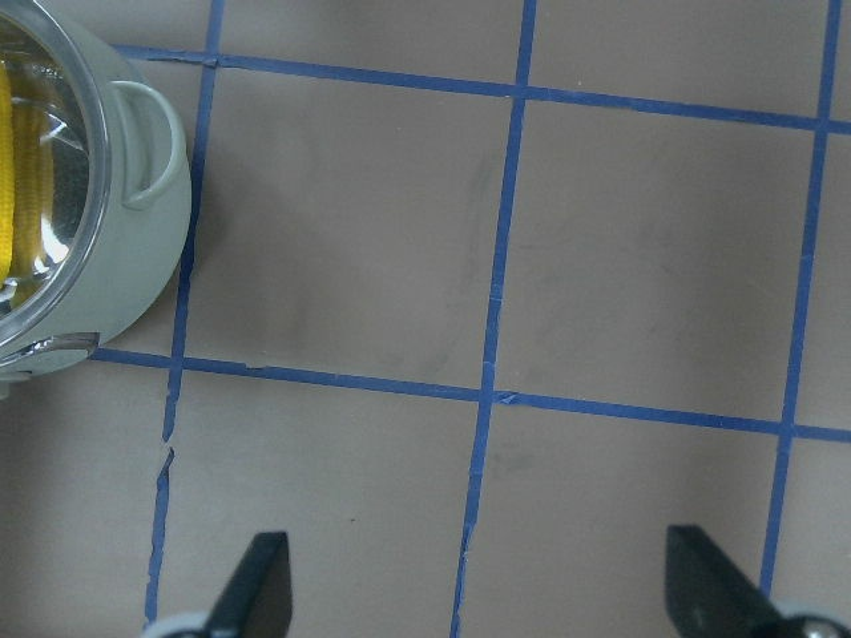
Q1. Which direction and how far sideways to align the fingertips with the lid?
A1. Left by 28.4 centimetres

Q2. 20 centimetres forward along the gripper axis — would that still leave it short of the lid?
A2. Yes

